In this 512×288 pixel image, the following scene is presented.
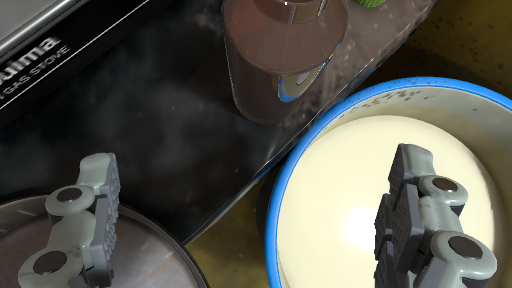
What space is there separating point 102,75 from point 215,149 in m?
0.12

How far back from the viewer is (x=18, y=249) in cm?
26.3

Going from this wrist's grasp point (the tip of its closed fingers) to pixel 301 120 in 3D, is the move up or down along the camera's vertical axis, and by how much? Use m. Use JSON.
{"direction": "up", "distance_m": 0.036}

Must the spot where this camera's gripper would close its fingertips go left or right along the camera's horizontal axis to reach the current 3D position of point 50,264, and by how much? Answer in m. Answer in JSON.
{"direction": "left", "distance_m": 0.053}

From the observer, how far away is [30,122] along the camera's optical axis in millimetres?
280

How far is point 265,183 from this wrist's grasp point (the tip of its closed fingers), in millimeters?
599

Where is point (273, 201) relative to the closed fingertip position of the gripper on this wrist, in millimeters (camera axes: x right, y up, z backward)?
(17, -37, -151)

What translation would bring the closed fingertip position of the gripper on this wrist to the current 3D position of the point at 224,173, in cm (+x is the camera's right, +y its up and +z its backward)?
(-2.6, -1.0, -13.5)

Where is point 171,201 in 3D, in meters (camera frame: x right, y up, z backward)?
(-0.072, -0.049, -0.276)

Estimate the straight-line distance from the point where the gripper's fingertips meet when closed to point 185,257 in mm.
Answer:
137

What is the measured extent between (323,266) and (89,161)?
1.057ft

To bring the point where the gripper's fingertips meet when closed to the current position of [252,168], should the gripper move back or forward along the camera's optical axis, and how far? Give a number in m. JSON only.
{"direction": "forward", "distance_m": 0.136}

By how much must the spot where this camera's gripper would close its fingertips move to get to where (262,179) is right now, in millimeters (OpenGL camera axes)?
(17, -69, -626)

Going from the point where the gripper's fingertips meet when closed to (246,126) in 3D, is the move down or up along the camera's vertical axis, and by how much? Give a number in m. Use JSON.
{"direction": "up", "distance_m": 0.031}

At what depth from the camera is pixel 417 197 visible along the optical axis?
10.2cm

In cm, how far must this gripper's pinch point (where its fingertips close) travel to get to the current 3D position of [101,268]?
6.9

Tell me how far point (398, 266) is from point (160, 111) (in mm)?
236

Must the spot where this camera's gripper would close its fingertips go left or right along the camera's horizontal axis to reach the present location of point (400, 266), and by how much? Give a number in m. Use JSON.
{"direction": "right", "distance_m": 0.044}

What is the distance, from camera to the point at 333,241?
38.6 cm

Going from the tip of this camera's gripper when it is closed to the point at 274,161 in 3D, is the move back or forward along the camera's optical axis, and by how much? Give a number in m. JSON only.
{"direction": "forward", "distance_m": 0.141}
